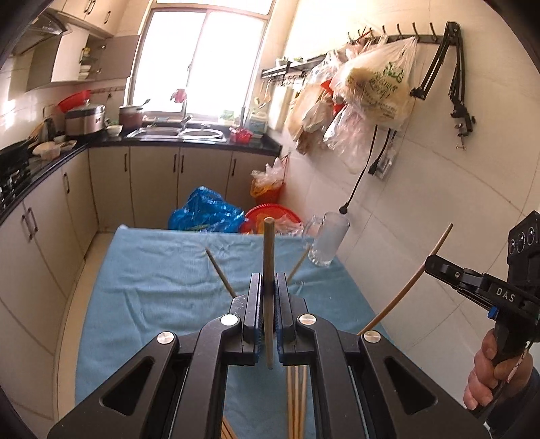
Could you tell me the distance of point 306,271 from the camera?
23.01 inches

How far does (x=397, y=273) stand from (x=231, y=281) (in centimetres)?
51.6

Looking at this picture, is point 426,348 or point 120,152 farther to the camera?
point 120,152

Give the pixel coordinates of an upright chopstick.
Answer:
[268, 256]

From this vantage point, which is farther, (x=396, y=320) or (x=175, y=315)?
(x=396, y=320)

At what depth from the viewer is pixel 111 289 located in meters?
0.347

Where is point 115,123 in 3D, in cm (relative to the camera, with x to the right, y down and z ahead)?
(-127.0, -84.6, 122.1)

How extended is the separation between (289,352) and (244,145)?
1479 millimetres

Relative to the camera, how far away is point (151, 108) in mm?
1474

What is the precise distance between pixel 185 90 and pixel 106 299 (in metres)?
1.564

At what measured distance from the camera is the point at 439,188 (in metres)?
0.431

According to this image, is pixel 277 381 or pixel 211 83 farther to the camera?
pixel 211 83

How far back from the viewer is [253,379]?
0.297 metres

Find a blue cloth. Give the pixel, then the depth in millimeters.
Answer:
[162,280], 423 millimeters

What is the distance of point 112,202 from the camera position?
4.138 ft

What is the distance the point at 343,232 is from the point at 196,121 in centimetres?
166.7

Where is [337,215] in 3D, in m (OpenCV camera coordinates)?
(0.211, -0.028, 0.610)

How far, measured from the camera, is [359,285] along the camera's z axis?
0.725 metres

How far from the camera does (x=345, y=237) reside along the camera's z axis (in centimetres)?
82.0
